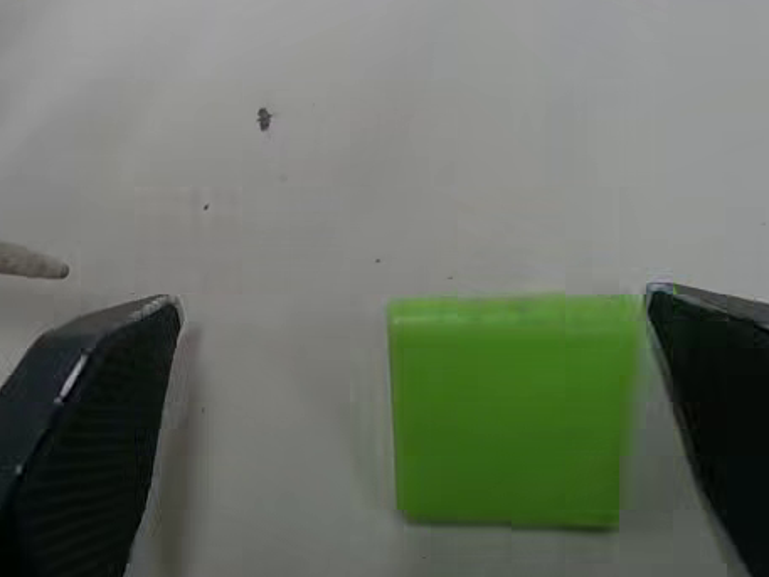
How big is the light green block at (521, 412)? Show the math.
Real size ~ 2.9 cm
Edges: (392, 412), (630, 412)
Apparent size = 630 - 392 = 238 px
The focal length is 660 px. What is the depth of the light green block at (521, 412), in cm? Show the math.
Distance = focal length * real size / apparent size = 660 * 2.9 / 238 = 8.0 cm
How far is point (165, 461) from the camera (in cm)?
9.7
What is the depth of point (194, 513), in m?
0.092
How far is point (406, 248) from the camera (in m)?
0.111
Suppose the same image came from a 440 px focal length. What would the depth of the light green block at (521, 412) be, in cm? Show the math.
Distance = focal length * real size / apparent size = 440 * 2.9 / 238 = 5.4 cm
